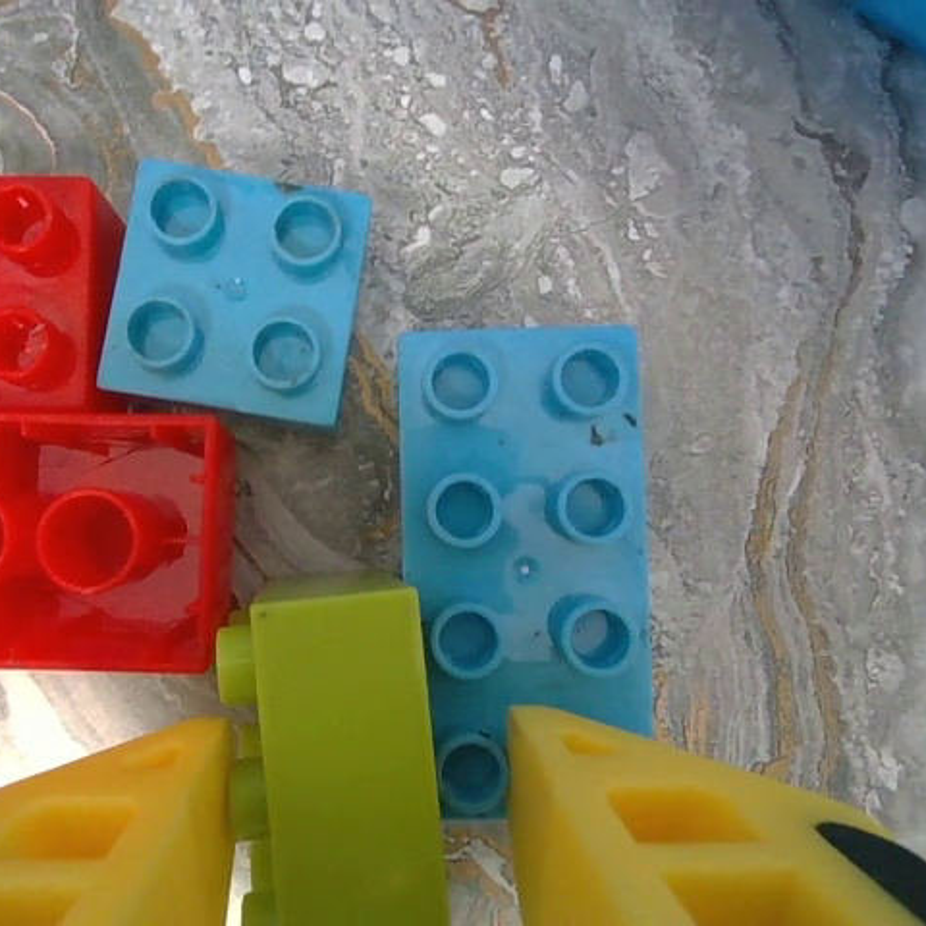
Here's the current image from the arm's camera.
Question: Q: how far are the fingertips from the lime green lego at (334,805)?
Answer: 0.014 m

